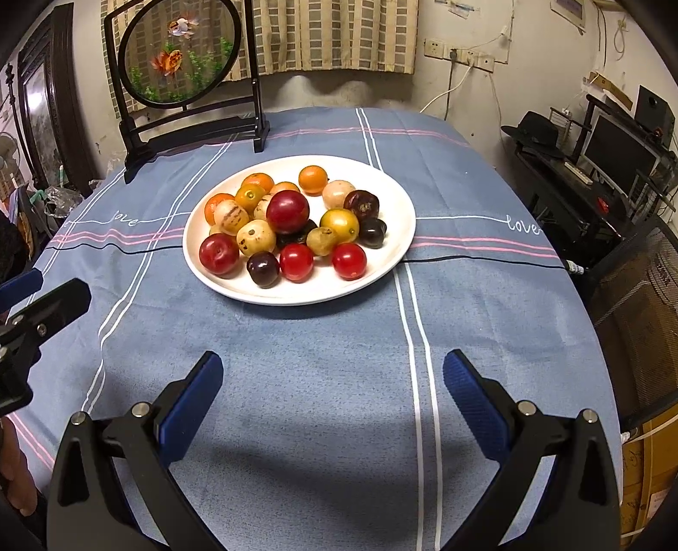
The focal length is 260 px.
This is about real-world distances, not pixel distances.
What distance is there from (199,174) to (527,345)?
0.53 metres

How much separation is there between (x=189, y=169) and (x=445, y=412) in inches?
21.14

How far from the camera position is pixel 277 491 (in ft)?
0.42

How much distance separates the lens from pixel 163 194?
364 mm

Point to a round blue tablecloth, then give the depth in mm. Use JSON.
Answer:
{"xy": [338, 341], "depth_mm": 205}

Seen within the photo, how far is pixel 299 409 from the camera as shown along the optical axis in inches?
6.68

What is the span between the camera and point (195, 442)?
0.15m

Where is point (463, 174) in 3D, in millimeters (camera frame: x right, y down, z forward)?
(198, -161, 366)

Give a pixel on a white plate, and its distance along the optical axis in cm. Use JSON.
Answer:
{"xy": [381, 186], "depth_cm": 31.4}

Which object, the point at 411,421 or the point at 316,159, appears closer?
the point at 411,421

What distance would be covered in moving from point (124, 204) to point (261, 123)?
32.4 centimetres

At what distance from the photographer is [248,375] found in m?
0.19

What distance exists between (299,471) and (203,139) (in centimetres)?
62.1

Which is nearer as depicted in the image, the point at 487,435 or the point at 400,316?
the point at 487,435

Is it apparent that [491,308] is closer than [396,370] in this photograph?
No

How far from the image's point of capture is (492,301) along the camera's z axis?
0.729 ft

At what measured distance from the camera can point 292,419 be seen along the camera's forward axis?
16.5 cm

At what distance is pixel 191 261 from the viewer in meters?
0.22

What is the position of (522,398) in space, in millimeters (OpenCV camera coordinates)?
(150, 99, 159)
